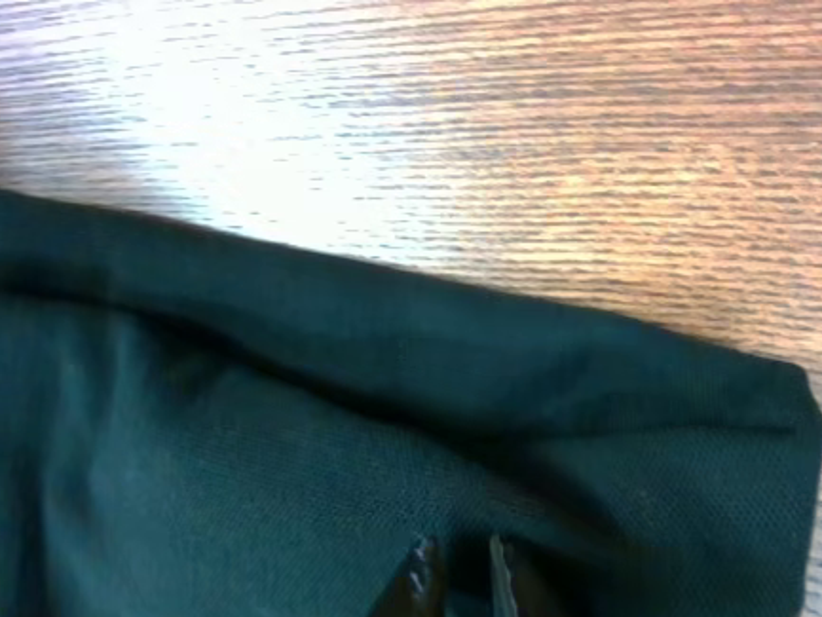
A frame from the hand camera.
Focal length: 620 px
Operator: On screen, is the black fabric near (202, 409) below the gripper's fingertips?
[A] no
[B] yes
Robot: A
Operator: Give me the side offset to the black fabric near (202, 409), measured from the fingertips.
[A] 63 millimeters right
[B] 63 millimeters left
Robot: B
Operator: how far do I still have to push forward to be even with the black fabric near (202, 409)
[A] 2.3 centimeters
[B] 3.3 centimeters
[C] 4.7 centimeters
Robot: C
